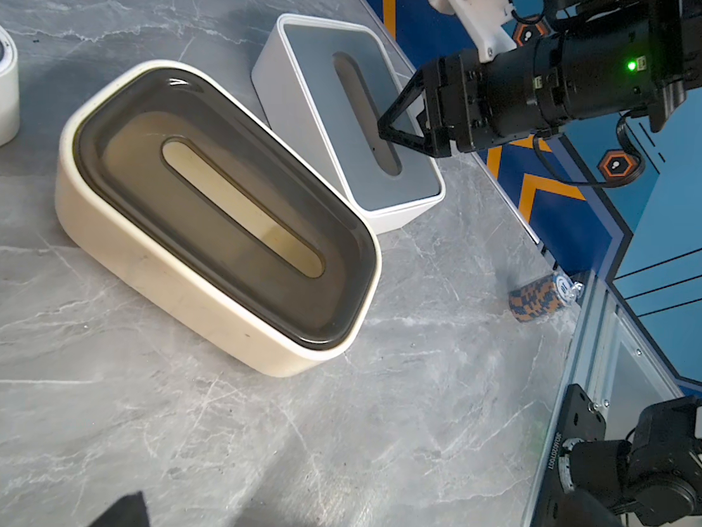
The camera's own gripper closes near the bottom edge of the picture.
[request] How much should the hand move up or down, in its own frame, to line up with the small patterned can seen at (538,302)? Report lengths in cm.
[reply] Down 15.4 centimetres
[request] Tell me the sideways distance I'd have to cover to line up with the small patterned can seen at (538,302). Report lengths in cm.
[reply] Right 20.5 centimetres
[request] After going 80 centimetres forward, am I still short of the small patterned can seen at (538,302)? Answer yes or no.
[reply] No
